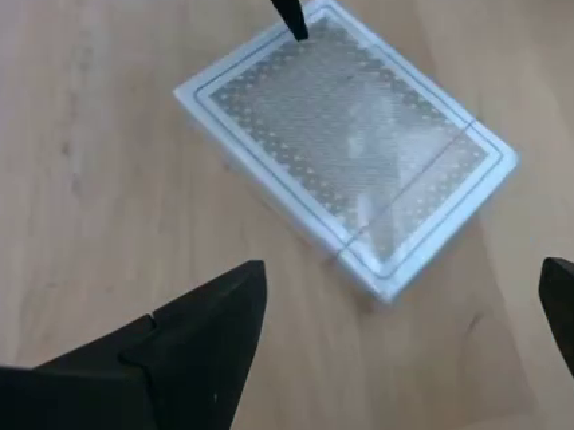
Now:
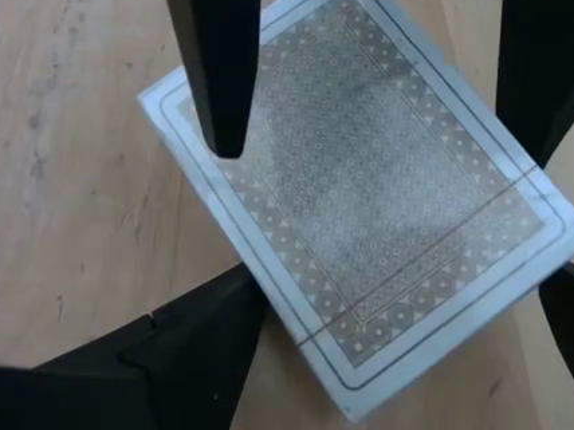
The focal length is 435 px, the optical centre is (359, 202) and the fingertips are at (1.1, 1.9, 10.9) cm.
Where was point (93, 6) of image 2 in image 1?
[96, 40]
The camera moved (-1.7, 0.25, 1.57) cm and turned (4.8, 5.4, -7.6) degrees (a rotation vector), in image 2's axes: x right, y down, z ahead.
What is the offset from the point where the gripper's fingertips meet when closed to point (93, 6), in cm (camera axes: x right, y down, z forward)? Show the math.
Same point in image 1: (96, 40)
Lens distortion: small
Without the rotation = (96, 40) rotated by (-4.8, -5.4, 7.6) degrees = (69, 35)
Parallax in y = 35 - 6 = 29 px
Pixels from centre = 35 - 202 = -167 px
Depth = (focal length * move down - pixels from centre * move ahead) / parallax = (435 * 0.25 - (-167) * 1.57) / 29 = (108.75 - (-262.19)) / 29 = 370.94 / 29 = 12.8 cm
Right of the camera ~ -8.0 cm
Down from the camera ~ -5.9 cm
From the fingertips = (right, down, depth) - fingertips = (-8.0, -5.9, 12.8) - (1.1, 1.9, 10.9) = (-9.1, -7.8, 1.9) cm
Between the fingers? no
